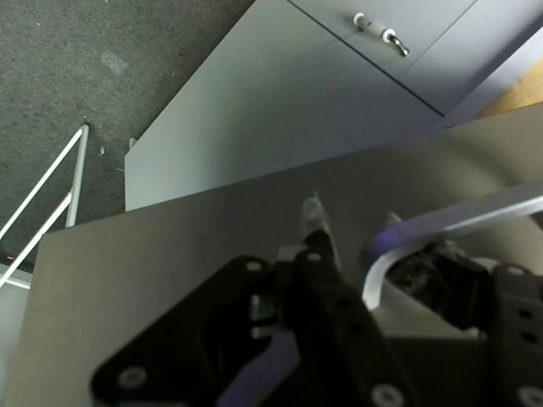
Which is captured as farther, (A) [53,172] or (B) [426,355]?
(A) [53,172]

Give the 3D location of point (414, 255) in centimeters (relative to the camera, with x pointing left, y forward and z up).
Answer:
(-4.9, 14.1, -1.8)

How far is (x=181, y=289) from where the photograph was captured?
0.191 meters

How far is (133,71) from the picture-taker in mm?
1312

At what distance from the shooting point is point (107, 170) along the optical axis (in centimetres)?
148.8

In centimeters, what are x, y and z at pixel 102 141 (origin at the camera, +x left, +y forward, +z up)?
(57.7, 141.9, 21.3)

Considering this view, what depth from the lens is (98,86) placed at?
4.292 ft

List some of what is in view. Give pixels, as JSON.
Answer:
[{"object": "handle", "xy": [480, 211]}]

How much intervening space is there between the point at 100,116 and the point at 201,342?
4.675 feet

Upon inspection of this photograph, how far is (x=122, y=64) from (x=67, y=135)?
31.0 cm

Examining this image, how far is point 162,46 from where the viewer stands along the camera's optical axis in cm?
129.0

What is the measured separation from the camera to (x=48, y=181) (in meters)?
1.462

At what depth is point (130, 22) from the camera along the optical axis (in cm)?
122.7

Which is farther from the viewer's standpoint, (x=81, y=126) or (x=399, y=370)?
(x=81, y=126)

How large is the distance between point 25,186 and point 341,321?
63.34 inches

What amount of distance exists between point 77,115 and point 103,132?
0.306 feet

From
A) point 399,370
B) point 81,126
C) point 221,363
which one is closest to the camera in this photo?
point 399,370

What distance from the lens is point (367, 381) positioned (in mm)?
71
